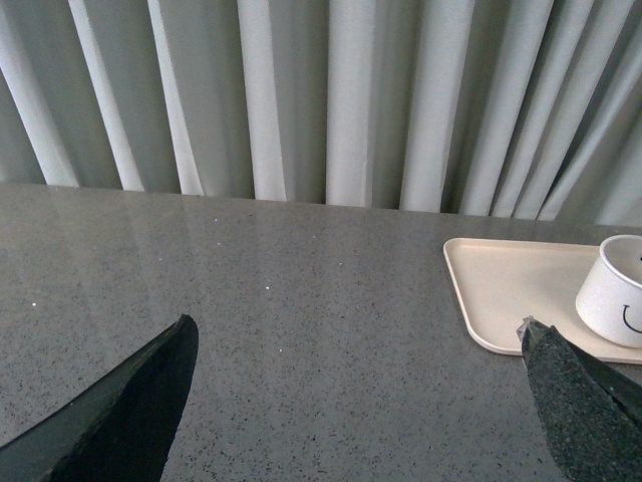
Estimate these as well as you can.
I'm wondering how far the spot at pixel (164, 393) is from the spot at pixel (583, 454). (in cm)
Answer:
8.5
Does the spot at pixel (282, 325) lie farther from the camera than the spot at pixel (430, 421)? (yes/no)
Answer:
yes
The spot at pixel (379, 366) — depth, in cm?
Answer:
39.4
What's the difference between how far the spot at pixel (26, 37) is and how far the spot at pixel (583, 454) is from the camera, in cm?
Answer:
53.0
Report the depth value at the spot at pixel (390, 320). (in cm)
Answer:
45.2
